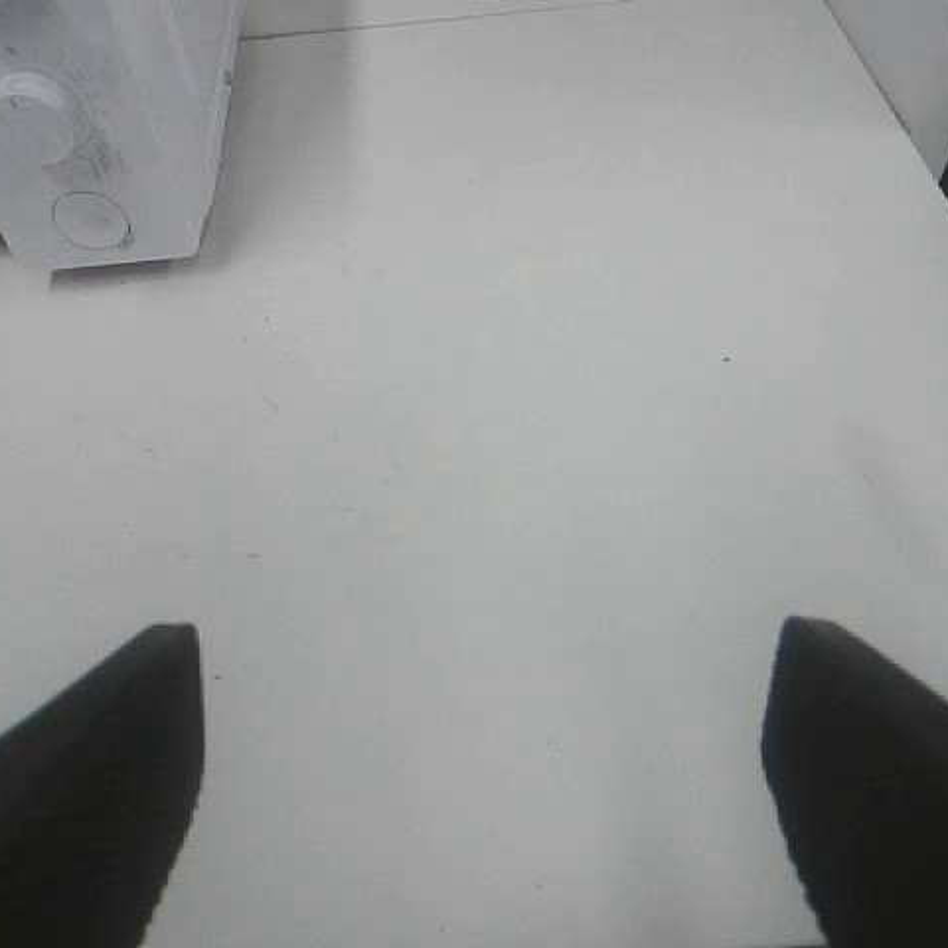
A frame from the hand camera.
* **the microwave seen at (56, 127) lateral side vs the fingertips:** Left
